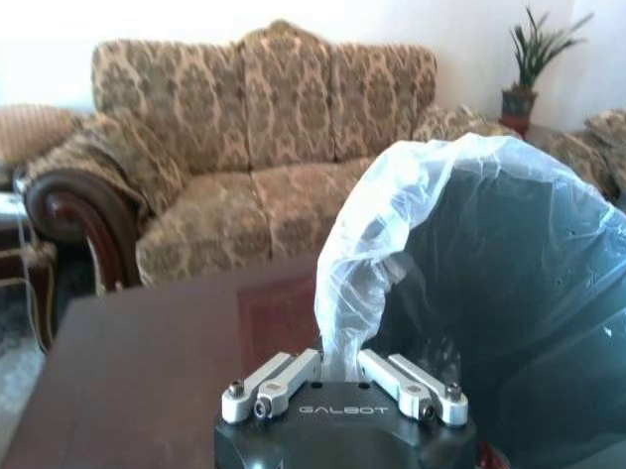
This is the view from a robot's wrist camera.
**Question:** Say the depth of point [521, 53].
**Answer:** 2.49 m.

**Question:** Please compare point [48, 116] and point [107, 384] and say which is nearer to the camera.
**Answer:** Point [107, 384].

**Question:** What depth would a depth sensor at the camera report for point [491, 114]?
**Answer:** 2.71 m.

